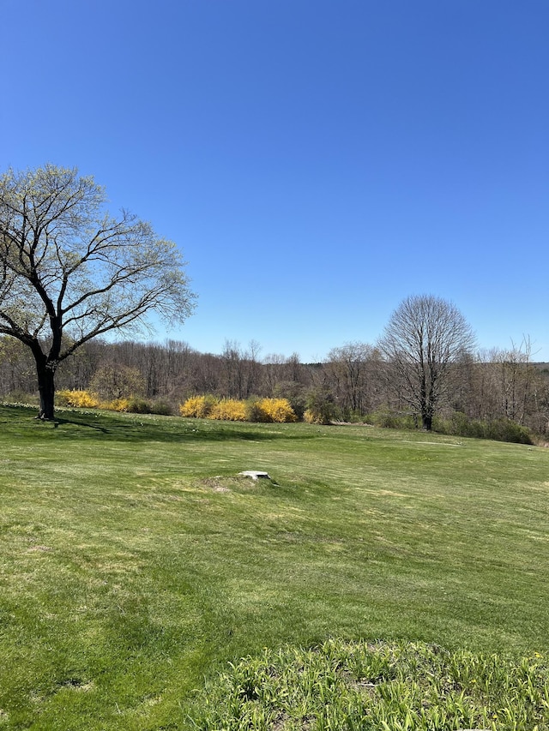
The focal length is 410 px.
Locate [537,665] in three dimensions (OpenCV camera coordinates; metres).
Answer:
(2.08, 2.37, 3.26)

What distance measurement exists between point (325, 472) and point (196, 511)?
6989 millimetres

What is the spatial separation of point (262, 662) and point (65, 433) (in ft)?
56.3

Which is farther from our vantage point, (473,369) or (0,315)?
(473,369)

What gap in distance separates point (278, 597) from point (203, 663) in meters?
1.33

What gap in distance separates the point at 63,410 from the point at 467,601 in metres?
25.6

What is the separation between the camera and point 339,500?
397 inches

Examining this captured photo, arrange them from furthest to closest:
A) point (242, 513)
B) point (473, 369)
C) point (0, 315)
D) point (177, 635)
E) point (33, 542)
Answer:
point (473, 369), point (0, 315), point (242, 513), point (33, 542), point (177, 635)

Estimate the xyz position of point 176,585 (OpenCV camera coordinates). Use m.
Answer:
(-1.05, 2.35, 4.39)

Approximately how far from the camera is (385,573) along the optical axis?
573 centimetres

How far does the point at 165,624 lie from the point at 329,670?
153cm

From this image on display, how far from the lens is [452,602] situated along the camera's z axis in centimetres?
486

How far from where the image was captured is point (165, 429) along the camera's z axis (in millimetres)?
22781

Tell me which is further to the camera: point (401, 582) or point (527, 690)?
point (401, 582)

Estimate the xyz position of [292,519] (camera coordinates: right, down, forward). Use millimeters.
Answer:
(341, 2990, 7977)

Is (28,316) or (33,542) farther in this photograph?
(28,316)

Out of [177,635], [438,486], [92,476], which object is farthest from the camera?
[438,486]

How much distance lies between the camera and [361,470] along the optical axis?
15141mm

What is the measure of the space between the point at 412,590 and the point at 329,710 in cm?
297

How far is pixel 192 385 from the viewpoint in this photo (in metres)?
58.8

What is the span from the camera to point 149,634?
352 cm

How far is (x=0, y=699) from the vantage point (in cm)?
263

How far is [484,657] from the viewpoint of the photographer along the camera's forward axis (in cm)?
340
